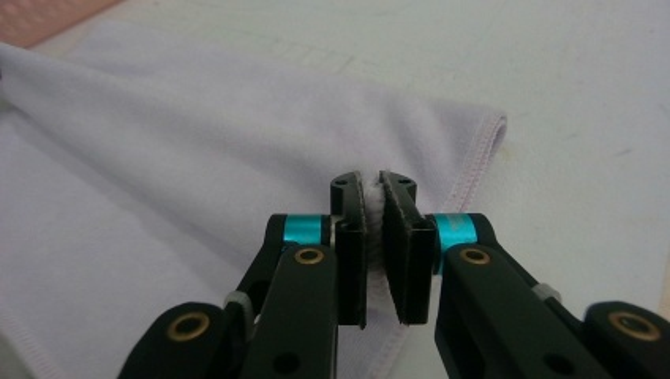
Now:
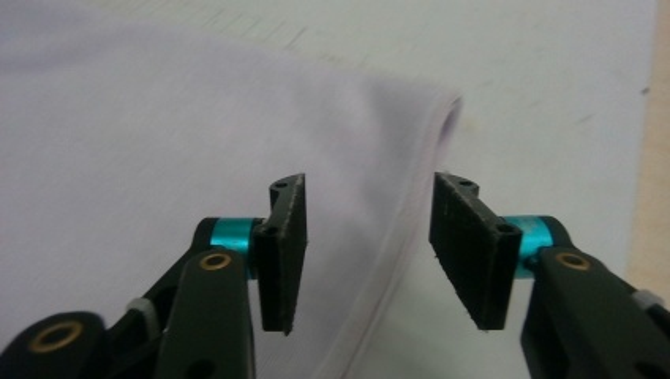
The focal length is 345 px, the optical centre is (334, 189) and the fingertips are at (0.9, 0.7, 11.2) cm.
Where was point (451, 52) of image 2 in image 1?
[493, 81]
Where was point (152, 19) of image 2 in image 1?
[218, 43]
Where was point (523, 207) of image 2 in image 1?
[555, 236]
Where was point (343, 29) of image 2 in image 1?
[389, 57]
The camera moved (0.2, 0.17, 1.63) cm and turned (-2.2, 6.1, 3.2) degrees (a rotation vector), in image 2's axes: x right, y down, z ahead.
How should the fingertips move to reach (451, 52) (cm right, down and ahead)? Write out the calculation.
Match in image 1: (493, 81)
Lens distortion: small, but the shift is too small to rely on once the turn is undone
Estimated depth ~ 20.2 cm
Right of the camera = (x - centre x) * depth / focal length = (451 - 334) * 20.2 / 345 = 6.9 cm
Down from the camera = (y - centre y) * depth / focal length = (52 - 189) * 20.2 / 345 = -8.0 cm
From the fingertips = (right, down, depth) - fingertips = (6.9, -8.0, 20.2) - (0.9, 0.7, 11.2) = (6.0, -8.7, 9.0) cm
If I closed now, would that point be between the fingertips? no
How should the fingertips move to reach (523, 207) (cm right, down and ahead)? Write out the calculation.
Match in image 1: (555, 236)
Lens distortion: small
With the camera's turn undone = (555, 236) rotated by (2.2, -6.1, -3.2) degrees = (507, 210)
Shift in x = 507 - 523 = -16 px
Pixels from centre = 507 - 334 = 173 px
Depth = (focal length * move right - pixels from centre * move ahead) / shift = (345 * 0.2 - 173 * 1.63) / (-16) = (69 - 281.99) / (-16) = -212.99 / (-16) = 13.3 cm
Right of the camera = (x - centre x) * depth / focal length = (523 - 334) * 13.3 / 345 = 7.3 cm
Down from the camera = (y - centre y) * depth / focal length = (207 - 189) * 13.3 / 345 = 0.7 cm
From the fingertips = (right, down, depth) - fingertips = (7.3, 0.7, 13.3) - (0.9, 0.7, 11.2) = (6.4, 0.0, 2.1) cm
If I closed now, would that point be between the fingertips? no
